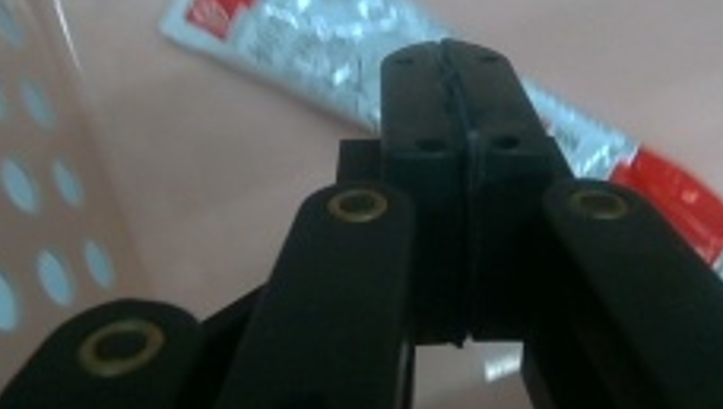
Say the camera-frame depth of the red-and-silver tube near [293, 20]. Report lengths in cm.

approximately 13.7 centimetres

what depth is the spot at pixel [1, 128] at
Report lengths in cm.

approximately 11.1 centimetres

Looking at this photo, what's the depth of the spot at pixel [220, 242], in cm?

approximately 14.2 centimetres

